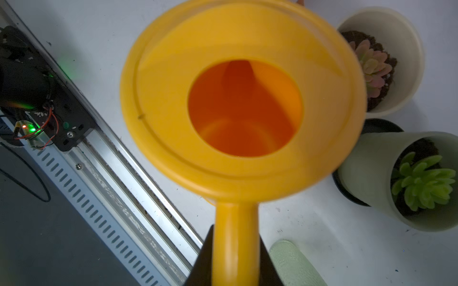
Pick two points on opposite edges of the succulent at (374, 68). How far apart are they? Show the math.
Real size ≈ 5.2 cm
Opposite edges: (365, 39), (381, 87)
Apparent size = √((381 - 365)² + (87 - 39)²) = 51 px
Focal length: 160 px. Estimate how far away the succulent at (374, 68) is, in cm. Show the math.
Distance from the camera = focal length · real size / apparent size = 160 · 5.2 / 51 = 16.3 cm
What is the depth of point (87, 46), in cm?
26.5
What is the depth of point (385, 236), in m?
0.271
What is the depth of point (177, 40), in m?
0.061
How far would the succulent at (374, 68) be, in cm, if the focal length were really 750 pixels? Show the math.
Distance from the camera = focal length · real size / apparent size = 750 · 5.2 / 51 = 76.5 cm
